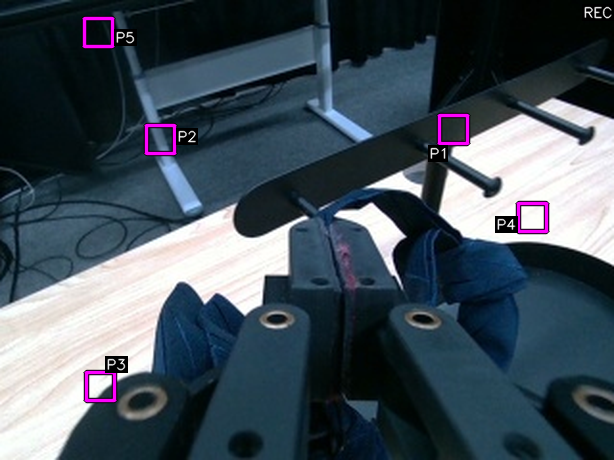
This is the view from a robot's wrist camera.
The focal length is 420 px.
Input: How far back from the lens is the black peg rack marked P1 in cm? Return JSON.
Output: {"answer_cm": 19.7}
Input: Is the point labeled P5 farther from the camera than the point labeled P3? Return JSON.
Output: {"answer": true}
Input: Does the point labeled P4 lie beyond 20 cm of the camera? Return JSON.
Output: {"answer": true}
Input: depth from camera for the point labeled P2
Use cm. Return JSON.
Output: {"answer_cm": 152.3}
